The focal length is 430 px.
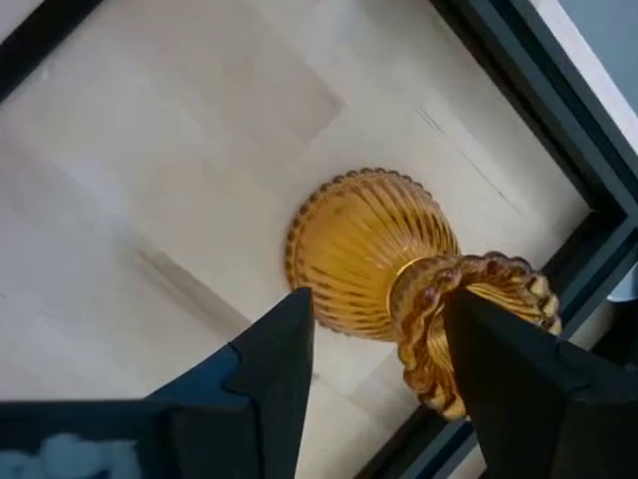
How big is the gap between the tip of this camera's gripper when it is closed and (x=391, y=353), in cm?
8.5

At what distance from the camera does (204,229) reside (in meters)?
0.163

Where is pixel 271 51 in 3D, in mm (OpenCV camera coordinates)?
(-17, -68, 156)

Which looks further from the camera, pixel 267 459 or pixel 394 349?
pixel 394 349

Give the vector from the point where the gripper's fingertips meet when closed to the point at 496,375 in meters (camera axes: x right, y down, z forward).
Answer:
(0.015, 0.007, -0.031)

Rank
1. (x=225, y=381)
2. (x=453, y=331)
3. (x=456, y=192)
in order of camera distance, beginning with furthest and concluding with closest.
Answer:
(x=456, y=192)
(x=453, y=331)
(x=225, y=381)

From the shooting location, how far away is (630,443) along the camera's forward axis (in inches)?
1.81

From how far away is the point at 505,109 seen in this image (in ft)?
0.575

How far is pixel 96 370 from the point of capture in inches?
6.51

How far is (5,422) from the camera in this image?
3.5 centimetres

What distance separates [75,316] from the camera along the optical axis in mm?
160

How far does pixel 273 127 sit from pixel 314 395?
0.110 meters

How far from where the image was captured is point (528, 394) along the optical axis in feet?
0.218

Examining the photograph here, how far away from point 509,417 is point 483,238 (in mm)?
121

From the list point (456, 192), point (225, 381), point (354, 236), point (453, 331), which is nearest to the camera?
point (225, 381)

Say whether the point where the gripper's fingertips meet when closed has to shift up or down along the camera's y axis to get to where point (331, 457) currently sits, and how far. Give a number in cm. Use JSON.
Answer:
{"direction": "down", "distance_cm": 7.7}

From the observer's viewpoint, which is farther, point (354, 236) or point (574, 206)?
point (574, 206)

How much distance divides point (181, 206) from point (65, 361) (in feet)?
0.231

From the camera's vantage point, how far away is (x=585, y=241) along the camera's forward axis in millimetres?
183

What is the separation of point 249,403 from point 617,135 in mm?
178

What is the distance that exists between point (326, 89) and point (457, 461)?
162 mm

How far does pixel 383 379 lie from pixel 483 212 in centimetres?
8.4

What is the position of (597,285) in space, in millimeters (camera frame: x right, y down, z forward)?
(120, 20, 177)

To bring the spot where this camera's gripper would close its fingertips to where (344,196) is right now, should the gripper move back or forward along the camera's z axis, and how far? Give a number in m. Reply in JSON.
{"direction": "forward", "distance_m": 0.050}

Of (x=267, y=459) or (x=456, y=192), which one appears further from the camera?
(x=456, y=192)

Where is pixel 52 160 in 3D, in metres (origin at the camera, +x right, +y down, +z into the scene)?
(-0.089, -0.027, 0.151)

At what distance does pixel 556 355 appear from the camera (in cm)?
6.7
